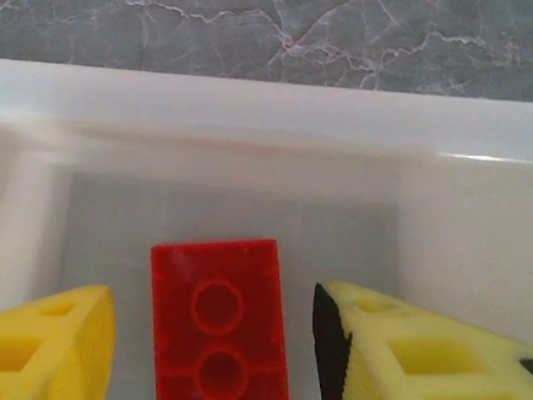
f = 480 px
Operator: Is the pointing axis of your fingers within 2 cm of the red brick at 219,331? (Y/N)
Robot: Y
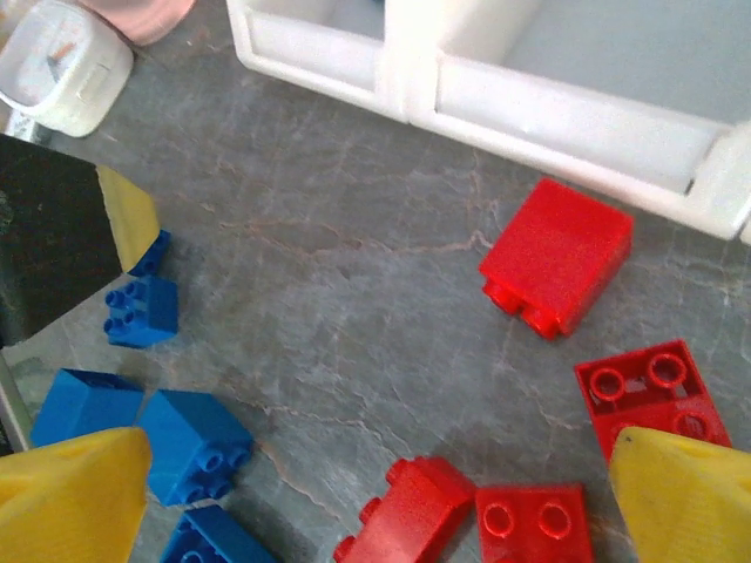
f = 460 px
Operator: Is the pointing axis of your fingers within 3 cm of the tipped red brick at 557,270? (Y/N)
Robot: N
